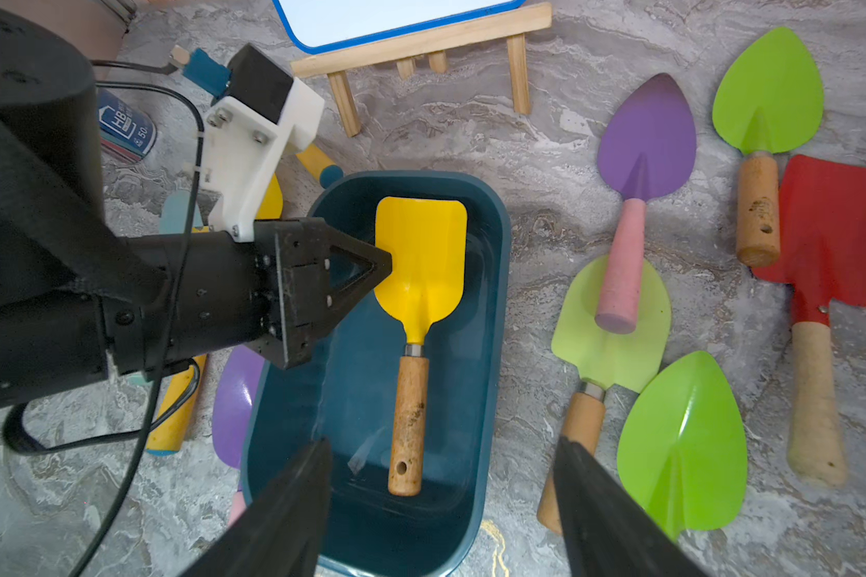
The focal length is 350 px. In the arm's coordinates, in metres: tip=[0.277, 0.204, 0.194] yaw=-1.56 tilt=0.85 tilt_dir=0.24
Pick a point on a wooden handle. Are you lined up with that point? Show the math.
Wooden handle: at (818, 464)
Where the gripper would land if lowered vertically: (497, 429)
Gap right in the picture ~ 0.165 m
Gap up in the picture ~ -0.014 m
Picture right, in the arm's axes = (cos(yaw), sin(yaw)) = (cos(-1.56), sin(-1.56)) = (0.011, -1.000)
Picture up, in the arm's axes = (-sin(yaw), cos(yaw)) = (1.000, 0.011)
Move = gap right * picture right + gap up * picture up = 0.165 * (0.011, -1.000) + (-0.014) * (1.000, 0.011) = (-0.012, -0.165) m
New position = tip + move = (0.277, 0.204) + (-0.012, -0.165) = (0.265, 0.039) m
Length of the move = sqrt((-0.012)**2 + (-0.165)**2) = 0.165 m
Lined up (within 0.02 m)? 0.165 >= 0.02, so no
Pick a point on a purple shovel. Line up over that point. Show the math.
Purple shovel: at (646, 157)
Where the gripper would land if lowered vertically: (497, 429)
Gap right in the picture ~ 0.129 m
Gap up in the picture ~ 0.197 m
Picture right, in the arm's axes = (cos(yaw), sin(yaw)) = (cos(-1.56), sin(-1.56)) = (0.011, -1.000)
Picture up, in the arm's axes = (-sin(yaw), cos(yaw)) = (1.000, 0.011)
Move = gap right * picture right + gap up * picture up = 0.129 * (0.011, -1.000) + 0.197 * (1.000, 0.011) = (0.198, -0.127) m
New position = tip + move = (0.277, 0.204) + (0.198, -0.127) = (0.475, 0.077) m
Length of the move = sqrt(0.198**2 + (-0.127)**2) = 0.235 m
Lined up before moving (within 0.02 m)? 0.235 >= 0.02, so no
